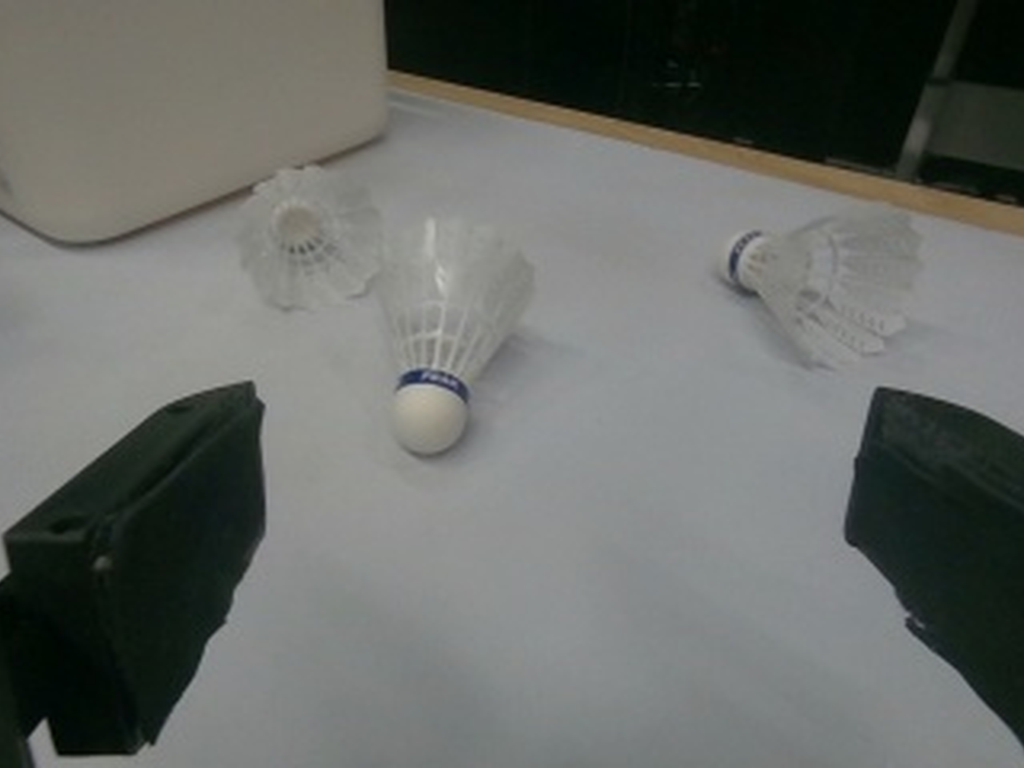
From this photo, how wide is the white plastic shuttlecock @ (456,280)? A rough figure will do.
5 centimeters

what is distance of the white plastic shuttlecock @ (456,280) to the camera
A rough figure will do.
25 centimeters

